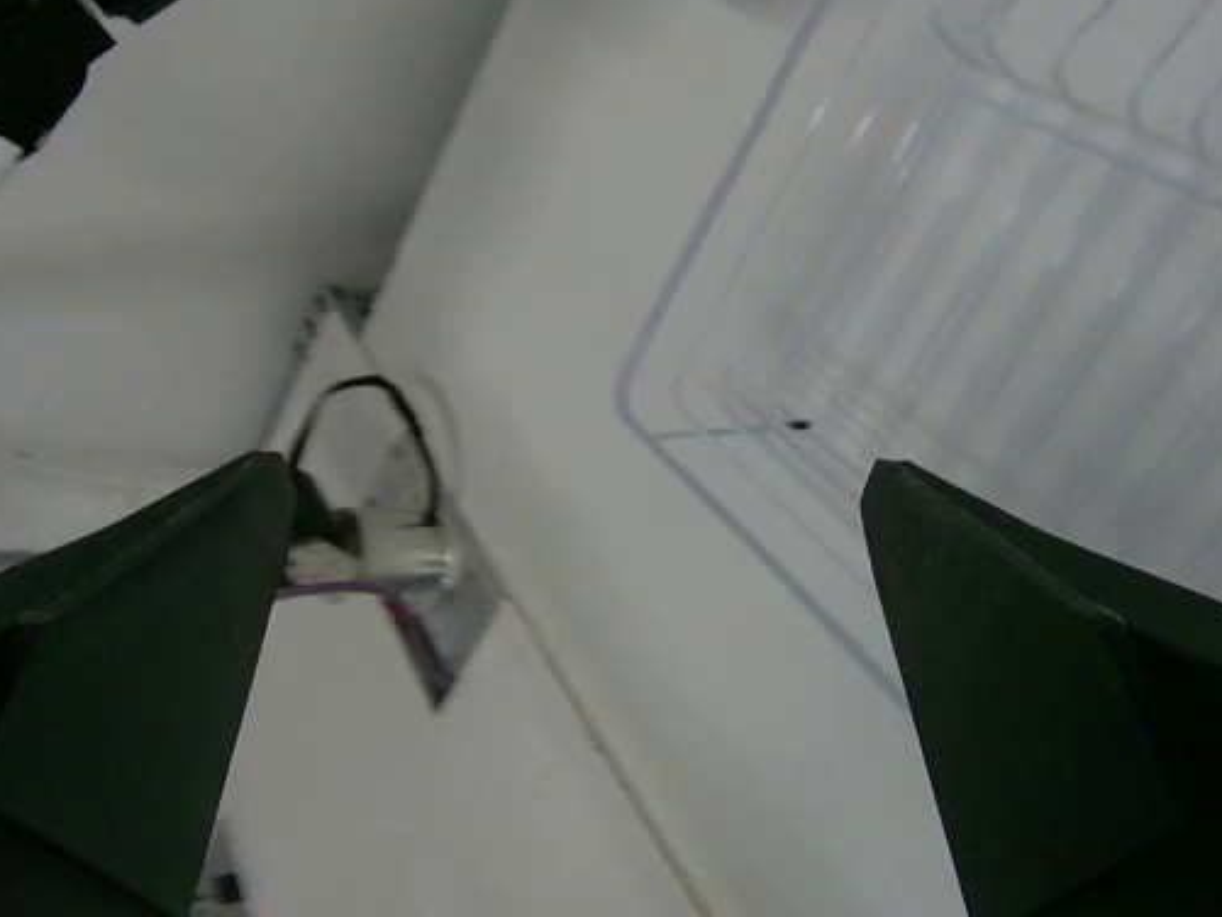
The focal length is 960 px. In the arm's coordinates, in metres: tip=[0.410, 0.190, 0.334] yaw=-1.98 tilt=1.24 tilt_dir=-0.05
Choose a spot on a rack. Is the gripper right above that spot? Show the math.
Rack: pixel (1023, 235)
Where the gripper would land: (1181, 530)
Gap right in the image ≈ -0.048 m
Gap up in the image ≈ 0.139 m
Image right, in the arm's axes = (cos(yaw), sin(yaw)) = (cos(-1.98), sin(-1.98)) = (-0.398, -0.917)
Image up, in the arm's axes = (-sin(yaw), cos(yaw)) = (0.917, -0.398)
Move = gap right · image right + gap up · image up = -0.048 · (-0.398, -0.917) + 0.139 · (0.917, -0.398) = (0.147, -0.011) m
Goal = tip + move = (0.410, 0.190) + (0.147, -0.011) = (0.557, 0.179) m
Distance to move = √(0.147² + (-0.011)²) = 0.147 m
Lined up (within 0.02 m)? 0.147 ≥ 0.02, so no
